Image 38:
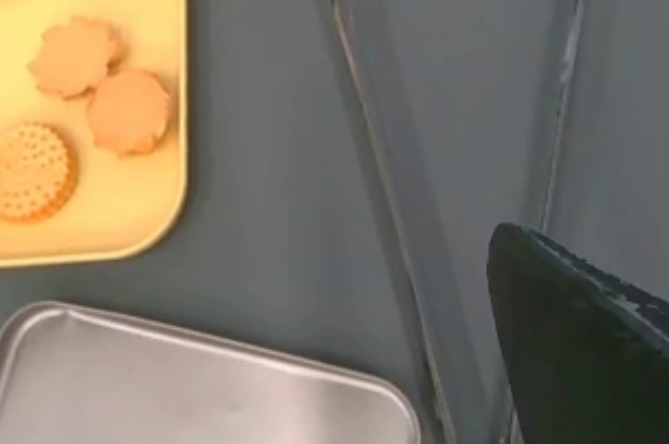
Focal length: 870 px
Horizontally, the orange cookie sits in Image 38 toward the left.
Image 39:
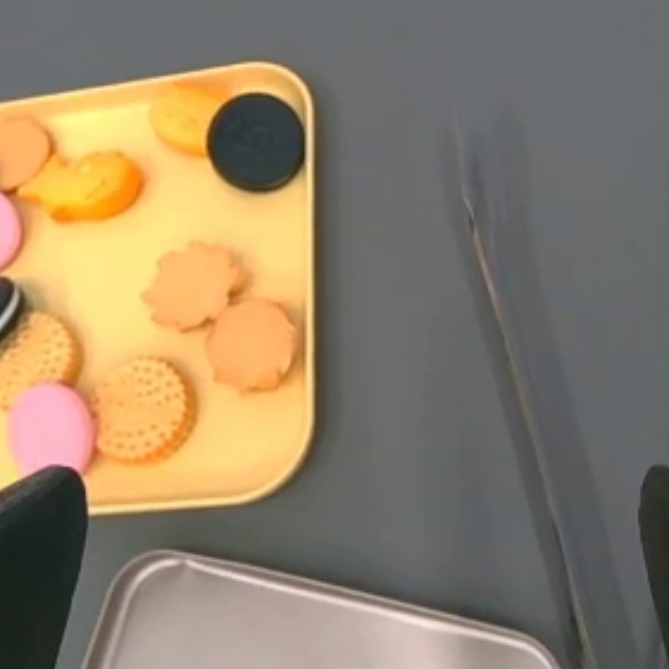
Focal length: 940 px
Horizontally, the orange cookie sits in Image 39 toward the left.
